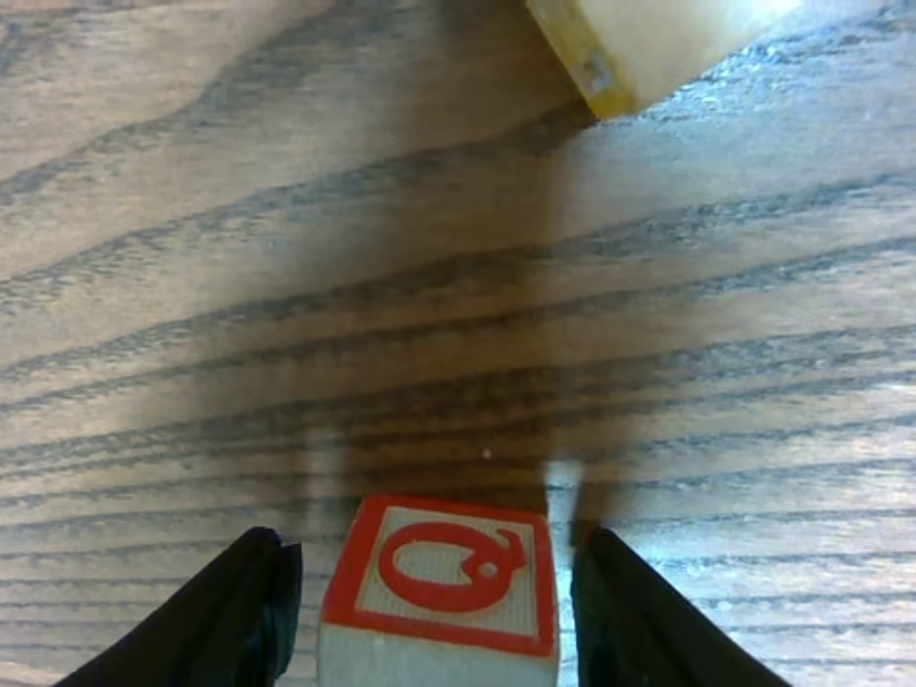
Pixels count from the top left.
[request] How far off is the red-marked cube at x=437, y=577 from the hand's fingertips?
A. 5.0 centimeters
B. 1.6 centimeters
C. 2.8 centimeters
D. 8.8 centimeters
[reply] B
